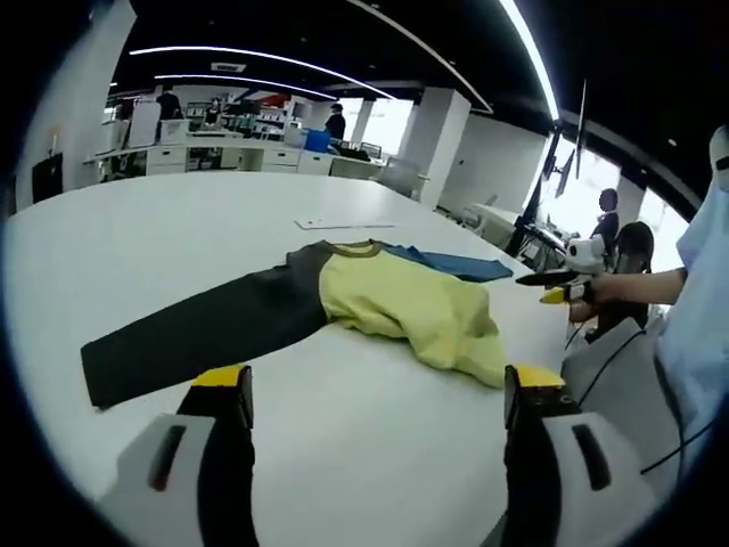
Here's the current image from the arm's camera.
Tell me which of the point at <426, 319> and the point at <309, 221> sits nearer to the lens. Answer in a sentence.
The point at <426, 319> is closer to the camera.

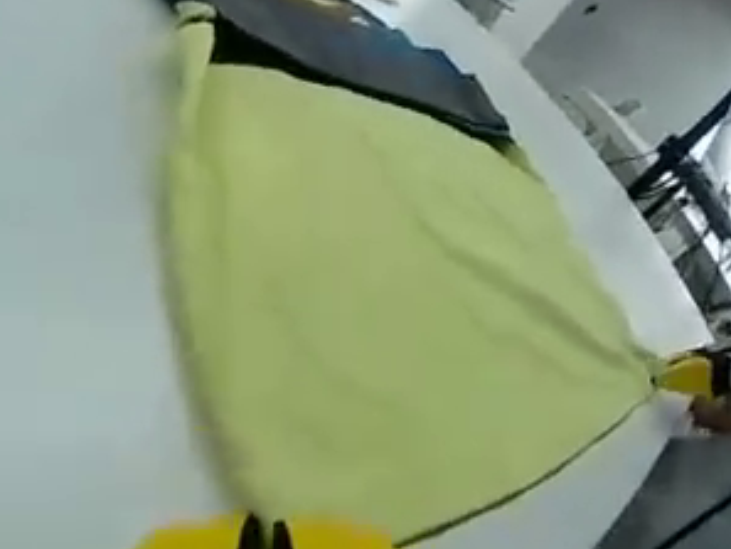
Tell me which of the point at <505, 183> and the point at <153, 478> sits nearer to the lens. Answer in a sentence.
The point at <153, 478> is closer to the camera.

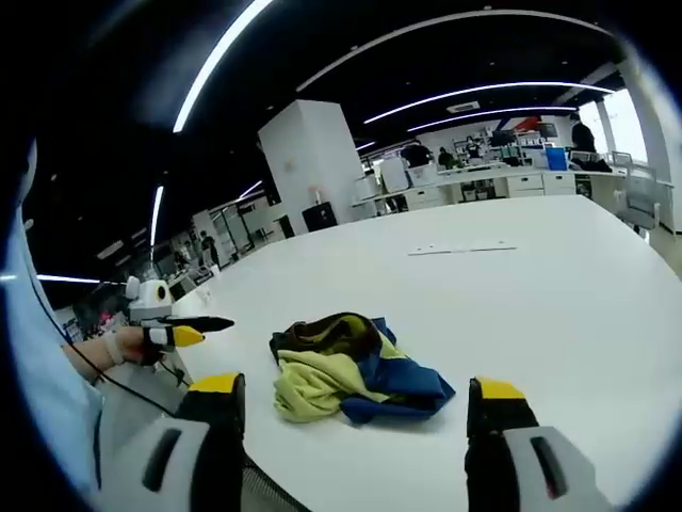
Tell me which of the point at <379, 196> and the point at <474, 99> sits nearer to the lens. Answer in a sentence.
The point at <379, 196> is closer to the camera.

